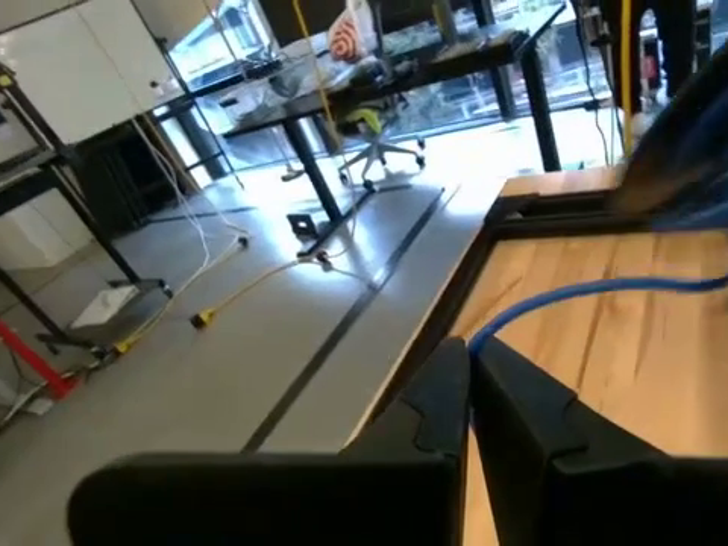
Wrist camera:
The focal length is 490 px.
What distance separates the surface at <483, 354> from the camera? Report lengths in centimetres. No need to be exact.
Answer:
9 cm
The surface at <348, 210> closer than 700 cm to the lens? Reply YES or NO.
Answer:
YES
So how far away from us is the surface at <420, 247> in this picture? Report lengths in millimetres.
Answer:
2506 mm
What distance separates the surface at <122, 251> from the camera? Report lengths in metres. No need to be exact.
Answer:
4.39 m
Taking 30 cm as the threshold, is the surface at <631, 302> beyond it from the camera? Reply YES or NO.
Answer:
YES
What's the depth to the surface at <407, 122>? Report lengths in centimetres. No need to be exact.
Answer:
362 cm
